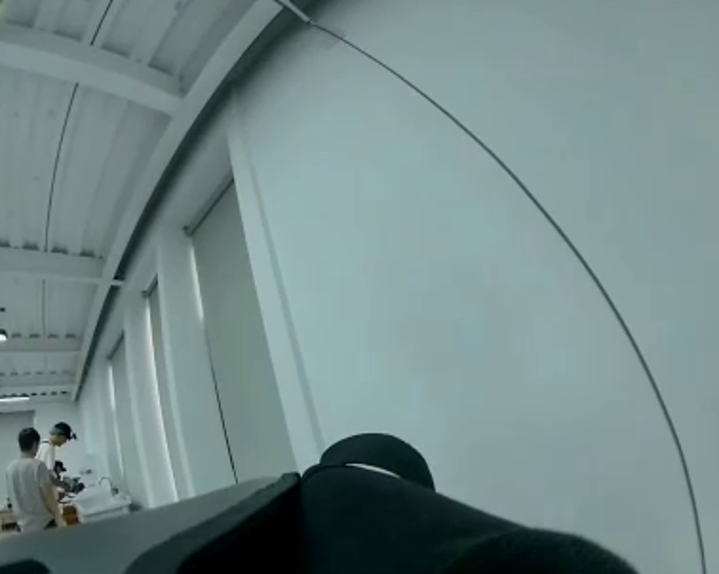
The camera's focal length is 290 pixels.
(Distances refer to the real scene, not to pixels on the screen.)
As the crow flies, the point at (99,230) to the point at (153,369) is 128.3cm.
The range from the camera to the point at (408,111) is 78.5cm.
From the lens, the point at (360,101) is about 87.9cm away.
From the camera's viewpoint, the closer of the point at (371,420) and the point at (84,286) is the point at (371,420).
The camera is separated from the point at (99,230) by 180.0cm.
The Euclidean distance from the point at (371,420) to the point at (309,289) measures 41.5cm.
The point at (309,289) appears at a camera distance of 84.9cm.
